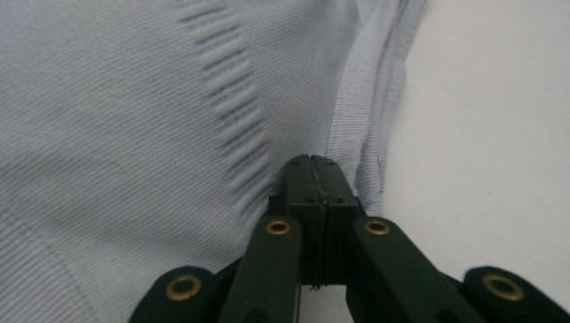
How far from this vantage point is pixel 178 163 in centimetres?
7.5

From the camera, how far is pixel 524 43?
0.21 meters

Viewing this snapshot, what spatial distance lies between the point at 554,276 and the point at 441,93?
3.99 inches

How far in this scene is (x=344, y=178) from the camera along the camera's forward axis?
86 mm

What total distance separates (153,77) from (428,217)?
11.6 cm

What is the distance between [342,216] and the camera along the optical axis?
73mm

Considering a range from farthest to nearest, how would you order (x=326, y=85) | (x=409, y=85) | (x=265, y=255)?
(x=409, y=85) > (x=326, y=85) > (x=265, y=255)

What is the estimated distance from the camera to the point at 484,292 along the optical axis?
2.07 inches

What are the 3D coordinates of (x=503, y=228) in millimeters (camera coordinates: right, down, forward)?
(94, 29, 125)

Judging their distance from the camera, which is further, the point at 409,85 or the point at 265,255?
the point at 409,85

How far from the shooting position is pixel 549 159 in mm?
149

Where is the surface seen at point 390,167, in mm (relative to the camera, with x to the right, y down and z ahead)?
(47, 3, 131)

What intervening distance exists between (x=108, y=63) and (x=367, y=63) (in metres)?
0.12

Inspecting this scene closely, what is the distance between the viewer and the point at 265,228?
2.69 inches

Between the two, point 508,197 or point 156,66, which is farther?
point 508,197

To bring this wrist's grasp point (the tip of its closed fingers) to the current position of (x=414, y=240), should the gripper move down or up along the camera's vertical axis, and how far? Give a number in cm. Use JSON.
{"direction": "down", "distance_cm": 2.5}

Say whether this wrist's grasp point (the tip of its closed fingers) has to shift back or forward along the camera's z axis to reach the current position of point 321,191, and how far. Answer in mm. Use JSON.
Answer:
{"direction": "back", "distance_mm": 33}

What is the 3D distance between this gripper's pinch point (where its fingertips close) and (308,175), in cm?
2.5

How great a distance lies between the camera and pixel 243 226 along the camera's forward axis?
0.283 feet

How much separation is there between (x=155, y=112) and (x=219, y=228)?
35 millimetres

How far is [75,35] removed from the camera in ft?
0.21

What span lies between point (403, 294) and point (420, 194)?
9.0 centimetres

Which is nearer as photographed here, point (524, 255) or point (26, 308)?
point (26, 308)

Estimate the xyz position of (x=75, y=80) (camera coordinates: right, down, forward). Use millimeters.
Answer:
(-45, -18, 63)

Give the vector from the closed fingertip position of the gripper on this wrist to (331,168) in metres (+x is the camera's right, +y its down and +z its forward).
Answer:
(0.006, -0.004, -0.021)

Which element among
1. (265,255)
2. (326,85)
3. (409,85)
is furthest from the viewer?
(409,85)

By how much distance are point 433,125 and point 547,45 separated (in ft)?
0.46
